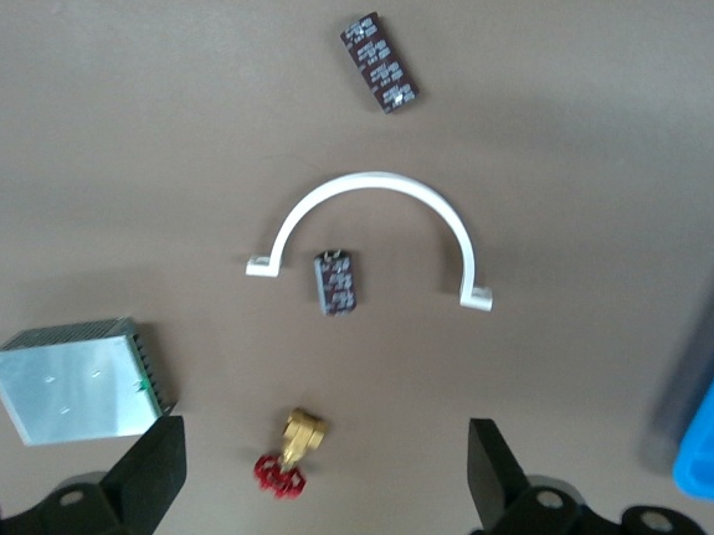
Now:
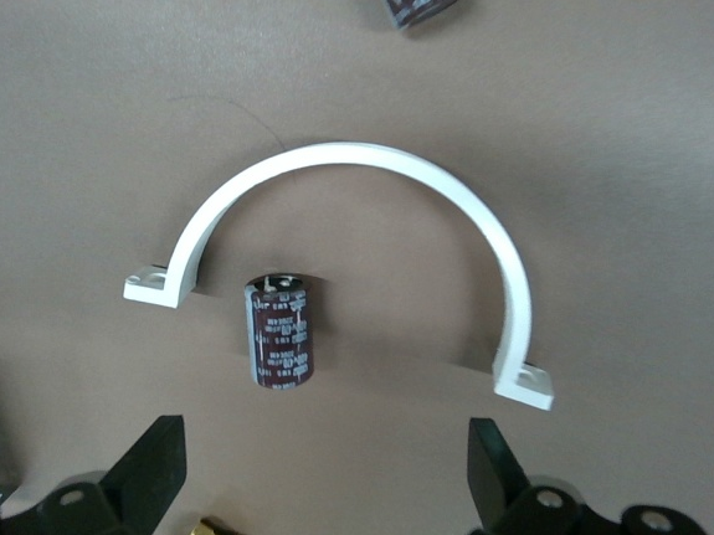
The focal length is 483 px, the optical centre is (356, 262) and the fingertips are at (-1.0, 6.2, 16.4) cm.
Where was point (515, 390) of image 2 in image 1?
[471, 302]
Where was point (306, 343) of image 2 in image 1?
[351, 287]
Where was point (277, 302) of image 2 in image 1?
[334, 265]
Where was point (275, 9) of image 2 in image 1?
[314, 105]
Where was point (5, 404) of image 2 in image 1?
[167, 350]
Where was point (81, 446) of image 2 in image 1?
[215, 370]
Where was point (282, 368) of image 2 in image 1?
[340, 303]
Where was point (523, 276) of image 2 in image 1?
[468, 239]
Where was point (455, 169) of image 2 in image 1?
[424, 180]
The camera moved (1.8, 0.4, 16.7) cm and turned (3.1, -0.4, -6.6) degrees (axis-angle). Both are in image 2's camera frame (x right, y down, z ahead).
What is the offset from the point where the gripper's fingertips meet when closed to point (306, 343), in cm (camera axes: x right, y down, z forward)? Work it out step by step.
In image 1: (351, 287)
Lens distortion: small
Corrected for the turn = (351, 287) rotated by (-3.1, 0.4, 6.6) degrees = (350, 313)
Disparity in x = 350 - 306 = 44 px
Pixels from centre = 350 - 356 = -6 px
Depth = (focal length * move right - pixels from centre * move ahead) / disparity = (483 * 1.8 - (-6) * 16.7) / 44 = (869.4 - (-100.2)) / 44 = 969.6 / 44 = 22.0 cm
Right of the camera = (x - centre x) * depth / focal length = (306 - 356) * 22.0 / 483 = -2.3 cm
Down from the camera = (y - centre y) * depth / focal length = (343 - 262) * 22.0 / 483 = 3.7 cm
From the fingertips = (right, down, depth) - fingertips = (-2.3, 3.7, 22.0) - (-1.0, 6.2, 16.4) = (-1.3, -2.5, 5.6) cm
Would closing now pinch that exact spot? no
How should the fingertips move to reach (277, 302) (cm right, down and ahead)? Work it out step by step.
In image 1: (334, 265)
Lens distortion: small
Corrected for the turn = (334, 265) rotated by (-3.1, 0.4, 6.6) degrees = (336, 289)
Disparity in x = 336 - 277 = 59 px
Pixels from centre = 336 - 356 = -20 px
Depth = (focal length * move right - pixels from centre * move ahead) / disparity = (483 * 1.8 - (-20) * 16.7) / 59 = (869.4 - (-334)) / 59 = 1203.4 / 59 = 20.4 cm
Right of the camera = (x - centre x) * depth / focal length = (277 - 356) * 20.4 / 483 = -3.3 cm
Down from the camera = (y - centre y) * depth / focal length = (302 - 262) * 20.4 / 483 = 1.7 cm
From the fingertips = (right, down, depth) - fingertips = (-3.3, 1.7, 20.4) - (-1.0, 6.2, 16.4) = (-2.3, -4.5, 4.0) cm
Would closing now pinch that exact spot? no
